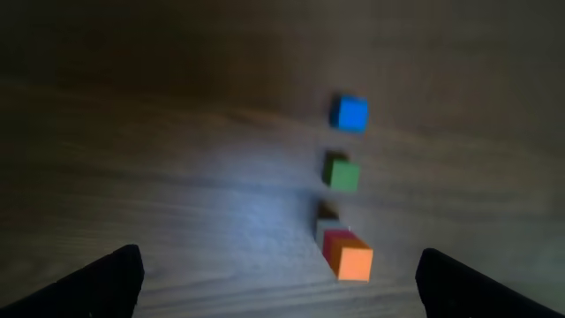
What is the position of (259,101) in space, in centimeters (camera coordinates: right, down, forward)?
(-1.5, -5.6, 27.4)

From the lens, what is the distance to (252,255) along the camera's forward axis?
28.5cm

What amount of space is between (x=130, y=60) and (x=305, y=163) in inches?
7.39

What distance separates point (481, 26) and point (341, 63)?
16.2 centimetres

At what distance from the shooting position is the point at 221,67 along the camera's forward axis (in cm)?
26.7

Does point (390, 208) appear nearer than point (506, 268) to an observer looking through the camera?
Yes

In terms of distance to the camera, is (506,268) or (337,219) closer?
(337,219)

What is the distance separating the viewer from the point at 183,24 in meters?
0.259

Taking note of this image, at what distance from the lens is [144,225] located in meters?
0.268

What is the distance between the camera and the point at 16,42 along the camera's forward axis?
0.792 ft

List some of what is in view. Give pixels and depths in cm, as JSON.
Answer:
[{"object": "paler block", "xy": [324, 227], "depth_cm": 27.2}]

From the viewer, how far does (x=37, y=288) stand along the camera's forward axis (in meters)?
0.259

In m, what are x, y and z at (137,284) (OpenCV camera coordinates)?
(-0.047, 0.043, 0.097)

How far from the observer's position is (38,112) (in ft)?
0.814

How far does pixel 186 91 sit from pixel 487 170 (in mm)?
330

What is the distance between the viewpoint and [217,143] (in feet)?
0.890

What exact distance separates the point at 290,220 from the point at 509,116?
27.0 centimetres
